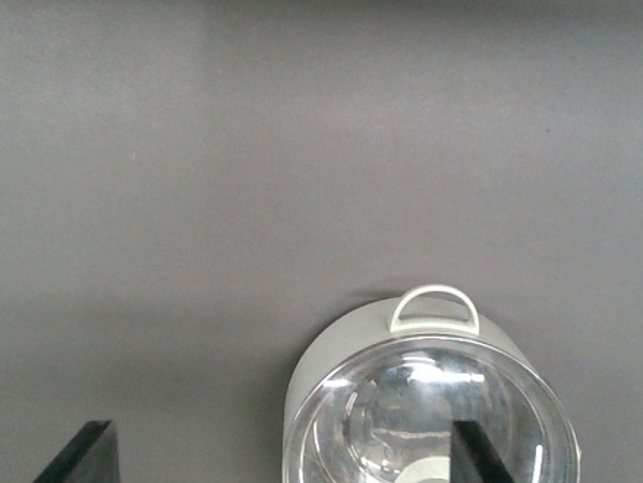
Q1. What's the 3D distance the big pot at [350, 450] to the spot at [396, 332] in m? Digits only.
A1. 0.167

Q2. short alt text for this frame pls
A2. Pot with clear lid on gray surface

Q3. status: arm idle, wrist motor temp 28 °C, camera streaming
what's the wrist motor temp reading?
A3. 28 °C

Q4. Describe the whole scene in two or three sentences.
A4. A white pot with a loop handle and a shiny transparent lid sits at the bottom of the frame, partly cut off. The rest of the view is a plain gray surface with soft shadows. Two dark gripper fingers poke in from the bottom edge, one of them in front of the lid.

